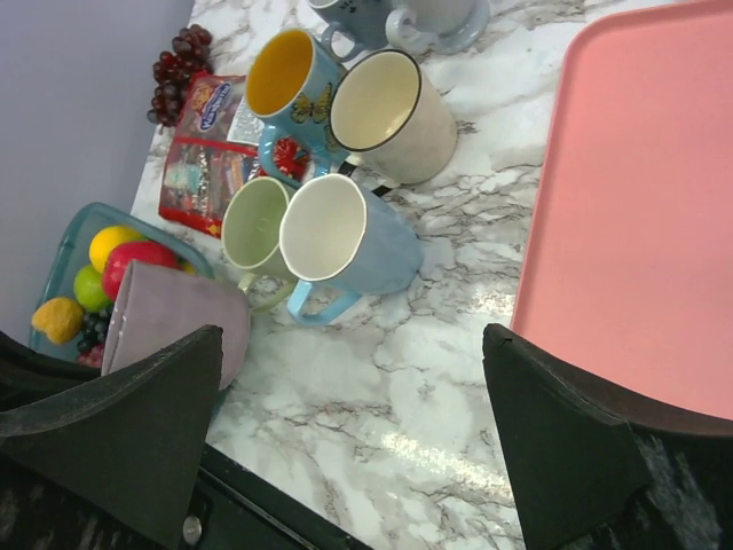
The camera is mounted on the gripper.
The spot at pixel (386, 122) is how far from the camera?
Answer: 410 millimetres.
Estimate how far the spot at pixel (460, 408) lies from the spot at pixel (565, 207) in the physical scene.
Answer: 178 millimetres.
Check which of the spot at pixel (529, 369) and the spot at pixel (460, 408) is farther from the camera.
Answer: The spot at pixel (460, 408).
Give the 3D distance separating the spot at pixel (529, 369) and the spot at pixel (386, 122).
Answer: 347 millimetres.
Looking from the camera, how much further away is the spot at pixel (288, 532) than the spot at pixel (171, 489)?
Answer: 322 millimetres.
